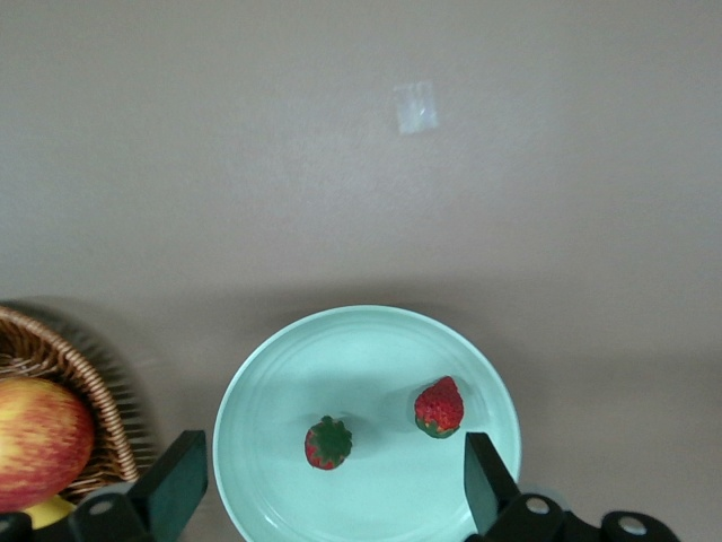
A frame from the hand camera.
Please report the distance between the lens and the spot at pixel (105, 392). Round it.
About 27cm.
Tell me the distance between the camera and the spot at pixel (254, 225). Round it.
About 29cm.
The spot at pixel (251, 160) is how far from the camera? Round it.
About 28cm.
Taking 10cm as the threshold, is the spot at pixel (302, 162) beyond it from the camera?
Yes.
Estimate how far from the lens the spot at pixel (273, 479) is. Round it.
About 30cm.
